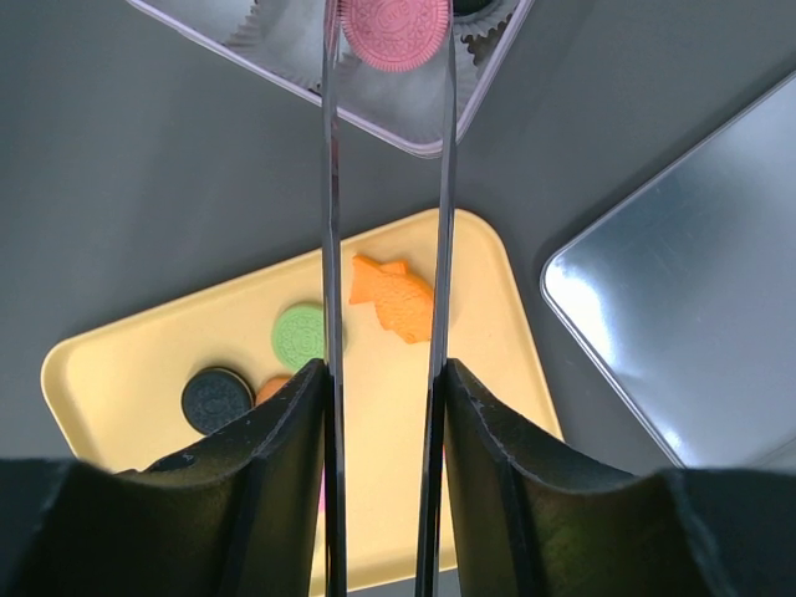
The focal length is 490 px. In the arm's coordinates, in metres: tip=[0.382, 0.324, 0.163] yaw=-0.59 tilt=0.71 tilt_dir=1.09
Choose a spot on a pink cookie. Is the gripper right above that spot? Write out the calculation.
Pink cookie: at (396, 27)
Going straight down, the gripper lands at: (409, 301)
Gap right in the picture ≈ 0.000 m
Gap up in the picture ≈ 0.104 m
Picture right, in the arm's axes = (cos(yaw), sin(yaw)) = (cos(-0.59), sin(-0.59)) = (0.831, -0.556)
Picture up, in the arm's axes = (-sin(yaw), cos(yaw)) = (0.556, 0.831)
Move = gap right * picture right + gap up * picture up = 0.000 * (0.831, -0.556) + 0.104 * (0.556, 0.831) = (0.058, 0.086) m
Goal = tip + move = (0.382, 0.324) + (0.058, 0.086) = (0.440, 0.410) m
Distance to move = sqrt(0.058^2 + 0.086^2) = 0.104 m
Lined up (within 0.02 m)? 0.104 >= 0.02, so no
